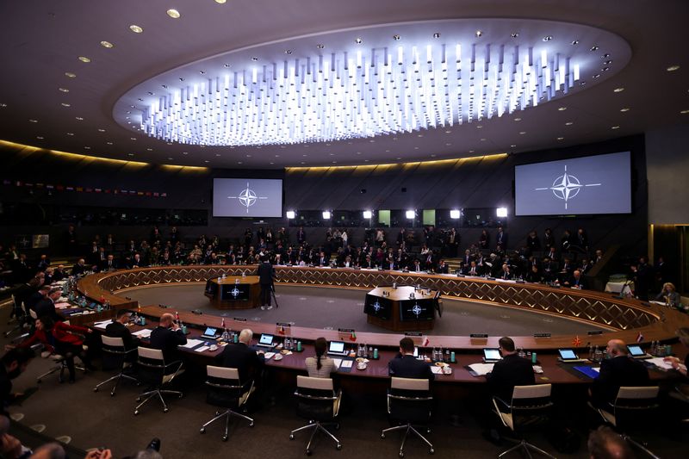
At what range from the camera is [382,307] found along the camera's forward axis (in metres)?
8.06

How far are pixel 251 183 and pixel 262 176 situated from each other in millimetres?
898

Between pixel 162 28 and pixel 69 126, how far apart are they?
838cm

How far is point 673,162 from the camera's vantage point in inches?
404

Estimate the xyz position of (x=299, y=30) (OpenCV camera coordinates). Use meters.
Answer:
(-0.77, -3.40, 5.30)

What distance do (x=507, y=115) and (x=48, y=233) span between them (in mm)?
20301

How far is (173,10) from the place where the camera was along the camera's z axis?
471 centimetres

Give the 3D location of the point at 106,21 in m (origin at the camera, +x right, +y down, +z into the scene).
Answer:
(-3.83, -3.34, 4.98)

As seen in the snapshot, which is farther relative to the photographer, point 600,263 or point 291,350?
point 600,263

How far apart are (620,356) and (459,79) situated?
5.72 m

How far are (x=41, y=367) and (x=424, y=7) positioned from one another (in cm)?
863

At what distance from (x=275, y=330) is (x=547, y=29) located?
22.0 feet

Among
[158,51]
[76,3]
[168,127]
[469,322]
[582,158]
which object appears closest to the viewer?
[76,3]

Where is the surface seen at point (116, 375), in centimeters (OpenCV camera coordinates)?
(-372, 239, 506)

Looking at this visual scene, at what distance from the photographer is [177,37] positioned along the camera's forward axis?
18.1ft

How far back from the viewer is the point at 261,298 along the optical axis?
10070 mm

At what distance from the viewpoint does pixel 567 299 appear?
28.8 feet

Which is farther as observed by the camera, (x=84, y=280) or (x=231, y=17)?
(x=84, y=280)

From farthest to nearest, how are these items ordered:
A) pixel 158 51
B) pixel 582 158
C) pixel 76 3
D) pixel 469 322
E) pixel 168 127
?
pixel 582 158 → pixel 168 127 → pixel 469 322 → pixel 158 51 → pixel 76 3

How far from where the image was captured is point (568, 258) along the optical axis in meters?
11.9

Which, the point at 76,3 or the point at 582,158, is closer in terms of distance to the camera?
the point at 76,3

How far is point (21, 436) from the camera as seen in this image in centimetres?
275

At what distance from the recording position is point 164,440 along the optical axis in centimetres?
348
